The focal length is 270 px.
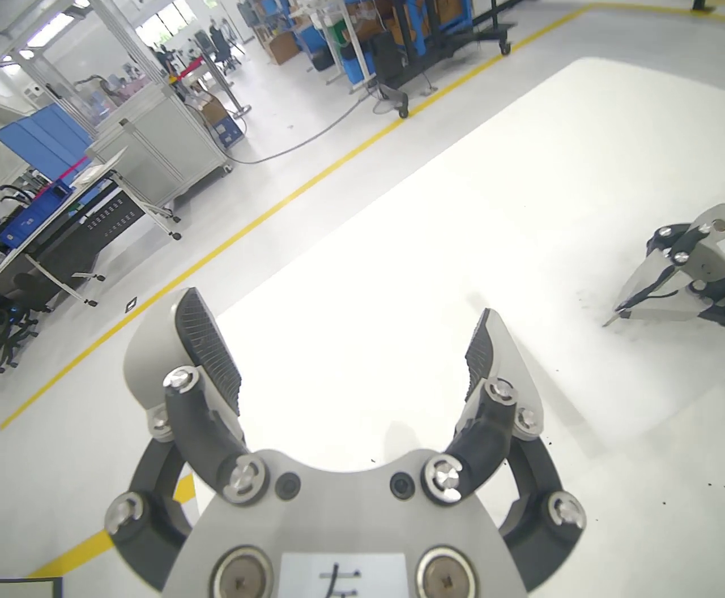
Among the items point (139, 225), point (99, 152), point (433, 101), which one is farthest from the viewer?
point (139, 225)

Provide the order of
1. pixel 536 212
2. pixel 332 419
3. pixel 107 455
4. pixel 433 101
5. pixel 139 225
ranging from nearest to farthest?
pixel 332 419 → pixel 536 212 → pixel 107 455 → pixel 433 101 → pixel 139 225

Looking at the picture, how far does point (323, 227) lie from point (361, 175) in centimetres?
46.5

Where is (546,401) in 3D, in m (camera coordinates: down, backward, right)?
(0.099, -0.254, 0.188)

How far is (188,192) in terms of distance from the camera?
282.5 cm

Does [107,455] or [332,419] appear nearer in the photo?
[332,419]

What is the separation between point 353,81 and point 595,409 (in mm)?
3275

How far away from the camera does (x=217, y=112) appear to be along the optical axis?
2928 millimetres

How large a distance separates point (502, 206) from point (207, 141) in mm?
2976

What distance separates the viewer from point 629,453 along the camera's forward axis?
0.693ft

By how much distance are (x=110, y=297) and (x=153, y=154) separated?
1.351m

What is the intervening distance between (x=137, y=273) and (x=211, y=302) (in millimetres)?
1217

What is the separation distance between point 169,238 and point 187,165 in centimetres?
75.5

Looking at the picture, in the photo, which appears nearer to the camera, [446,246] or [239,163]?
[446,246]

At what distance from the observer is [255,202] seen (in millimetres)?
2141

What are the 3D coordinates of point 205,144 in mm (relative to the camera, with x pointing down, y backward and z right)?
(-1472, -2495, -1406)

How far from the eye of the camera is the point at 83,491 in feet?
4.314

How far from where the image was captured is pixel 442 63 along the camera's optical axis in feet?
7.158

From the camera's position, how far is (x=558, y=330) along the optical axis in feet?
0.911

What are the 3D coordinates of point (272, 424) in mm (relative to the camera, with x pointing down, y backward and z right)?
(163, -346, -105)

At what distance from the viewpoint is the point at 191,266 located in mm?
2018

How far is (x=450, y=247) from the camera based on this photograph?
381mm

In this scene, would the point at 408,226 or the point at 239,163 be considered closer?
the point at 408,226
